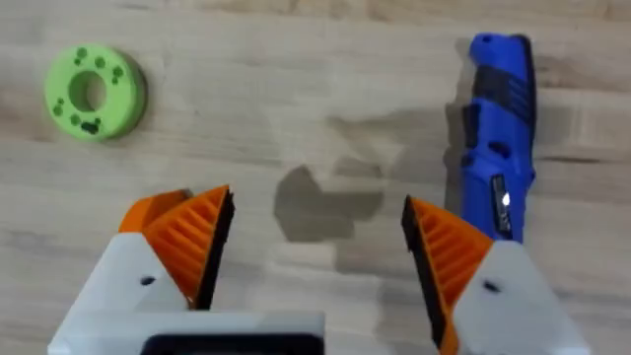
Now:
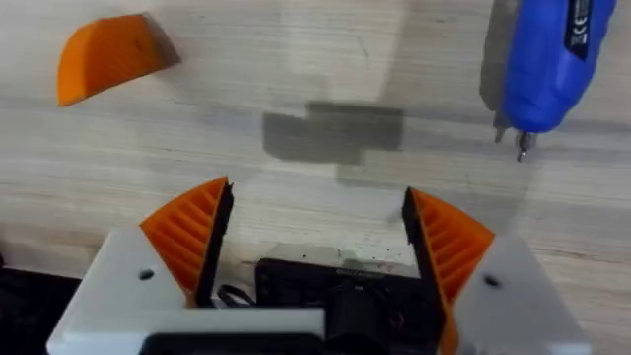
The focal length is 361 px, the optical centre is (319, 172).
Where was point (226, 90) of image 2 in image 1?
[241, 243]
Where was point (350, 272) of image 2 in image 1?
out of view
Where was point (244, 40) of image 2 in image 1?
[261, 206]
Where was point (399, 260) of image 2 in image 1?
out of view
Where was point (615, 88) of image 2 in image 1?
[553, 257]
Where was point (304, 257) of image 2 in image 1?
out of view
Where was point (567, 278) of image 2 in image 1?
out of view
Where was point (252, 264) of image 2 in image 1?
out of view
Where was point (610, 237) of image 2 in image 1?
out of view
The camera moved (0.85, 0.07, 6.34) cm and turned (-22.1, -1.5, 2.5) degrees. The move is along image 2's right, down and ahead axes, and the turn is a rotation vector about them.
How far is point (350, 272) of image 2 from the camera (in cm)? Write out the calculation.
In image 1: out of view, so can't triangulate
Depth by eye ≈ 34.9 cm
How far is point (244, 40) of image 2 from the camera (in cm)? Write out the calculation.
In image 1: (261, 206)
Lens distortion: small
With the camera's turn undone = (261, 206) rotated by (22.1, 1.5, -2.5) degrees = (267, 66)
Parallax in y = 66 - 40 = 26 px
Pixels from centre = 66 - 172 = -106 px
Depth = (focal length * move down - pixels from centre * move ahead) / parallax = (361 * 0.07 - (-106) * 6.34) / 26 = (25.27 - (-672.04)) / 26 = 697.31 / 26 = 26.8 cm
